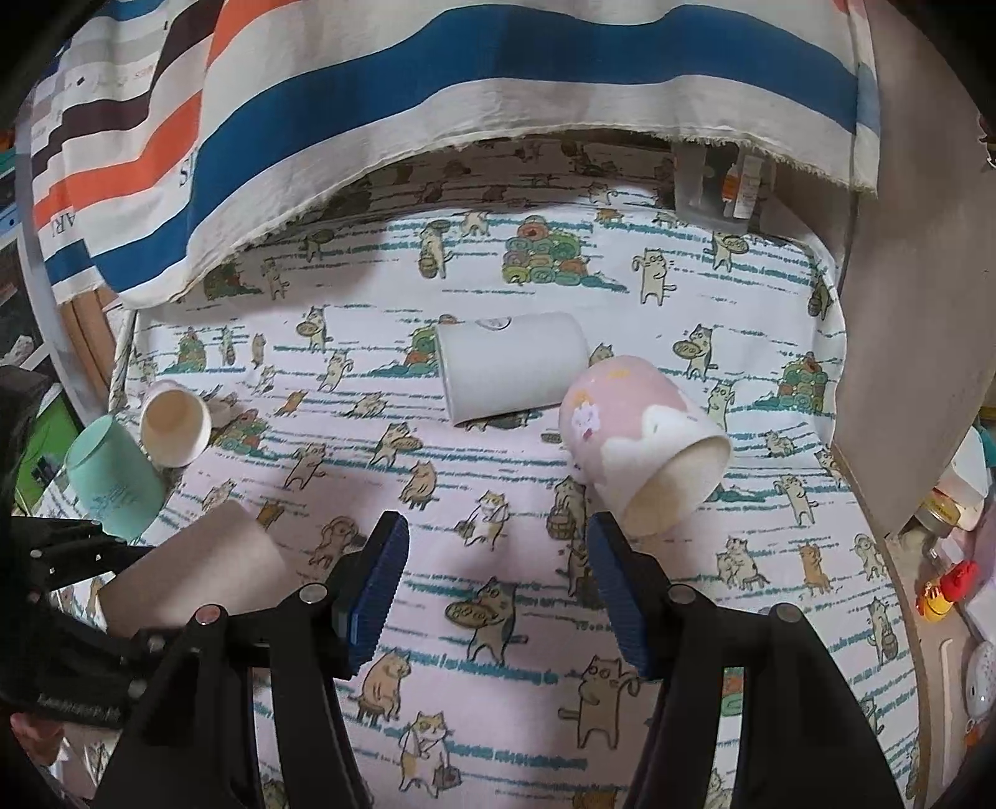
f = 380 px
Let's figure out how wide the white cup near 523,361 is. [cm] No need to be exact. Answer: My estimate is 7 centimeters.
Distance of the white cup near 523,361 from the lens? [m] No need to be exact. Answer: It's about 0.28 meters away.
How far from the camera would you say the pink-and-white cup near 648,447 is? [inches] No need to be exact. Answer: Its depth is about 7 inches.
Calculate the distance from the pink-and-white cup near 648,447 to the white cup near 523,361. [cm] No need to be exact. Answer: roughly 12 centimeters
